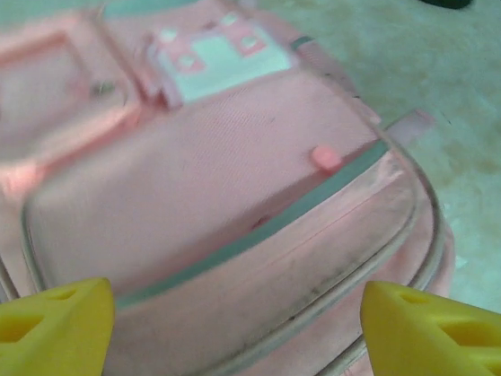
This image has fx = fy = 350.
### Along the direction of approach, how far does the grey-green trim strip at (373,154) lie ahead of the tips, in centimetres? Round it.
~13 centimetres

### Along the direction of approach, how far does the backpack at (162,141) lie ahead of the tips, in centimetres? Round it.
~14 centimetres

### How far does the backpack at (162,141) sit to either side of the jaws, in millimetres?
left by 48 millimetres

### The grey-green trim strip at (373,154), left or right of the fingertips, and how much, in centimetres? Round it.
right by 9 centimetres

